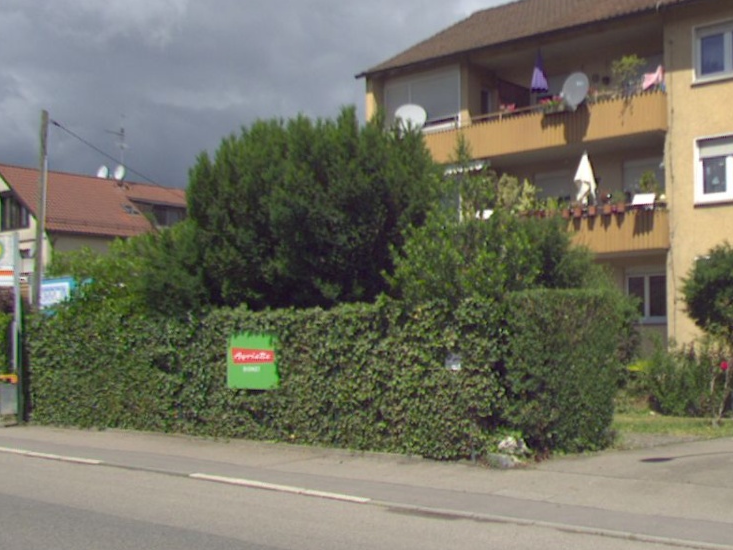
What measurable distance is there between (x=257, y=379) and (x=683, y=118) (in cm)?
1307

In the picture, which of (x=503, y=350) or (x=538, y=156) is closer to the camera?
(x=503, y=350)

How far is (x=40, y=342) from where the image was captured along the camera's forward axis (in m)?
19.1

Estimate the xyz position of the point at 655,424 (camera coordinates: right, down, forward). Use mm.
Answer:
(5013, 2508, 16720)

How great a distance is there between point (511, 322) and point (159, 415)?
667 centimetres

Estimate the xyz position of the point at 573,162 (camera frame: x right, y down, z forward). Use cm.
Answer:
(560, -296, 2650)

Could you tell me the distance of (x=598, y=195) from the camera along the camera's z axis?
25863 mm

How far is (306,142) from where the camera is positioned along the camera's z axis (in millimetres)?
14124

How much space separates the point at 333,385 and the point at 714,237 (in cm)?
1215

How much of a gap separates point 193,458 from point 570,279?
5.39 metres

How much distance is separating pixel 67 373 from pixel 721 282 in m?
12.2

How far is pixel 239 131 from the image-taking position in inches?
605

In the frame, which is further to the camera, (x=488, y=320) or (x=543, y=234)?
(x=543, y=234)

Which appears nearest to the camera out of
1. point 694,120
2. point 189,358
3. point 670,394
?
point 189,358

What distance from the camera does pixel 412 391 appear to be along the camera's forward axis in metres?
12.4

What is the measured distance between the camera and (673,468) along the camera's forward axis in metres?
10.3

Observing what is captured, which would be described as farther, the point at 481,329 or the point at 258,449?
the point at 258,449

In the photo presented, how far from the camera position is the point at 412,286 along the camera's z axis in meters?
12.5

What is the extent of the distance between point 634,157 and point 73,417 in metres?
14.8

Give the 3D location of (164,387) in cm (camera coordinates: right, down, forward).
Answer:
(-313, 174, 1645)

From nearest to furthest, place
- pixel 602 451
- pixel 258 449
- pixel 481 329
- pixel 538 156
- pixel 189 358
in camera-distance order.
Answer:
1. pixel 481 329
2. pixel 602 451
3. pixel 258 449
4. pixel 189 358
5. pixel 538 156

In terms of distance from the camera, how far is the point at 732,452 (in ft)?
39.3

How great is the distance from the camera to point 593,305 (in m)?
12.7
